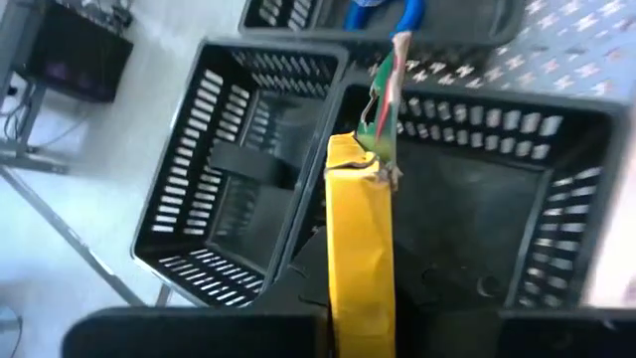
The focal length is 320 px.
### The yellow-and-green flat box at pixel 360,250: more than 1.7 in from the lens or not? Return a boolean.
true

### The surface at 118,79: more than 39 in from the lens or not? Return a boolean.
true

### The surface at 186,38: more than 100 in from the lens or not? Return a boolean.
false

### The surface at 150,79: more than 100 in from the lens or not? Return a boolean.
false

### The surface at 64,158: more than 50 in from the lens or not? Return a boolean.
true

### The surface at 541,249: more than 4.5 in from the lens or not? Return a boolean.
true

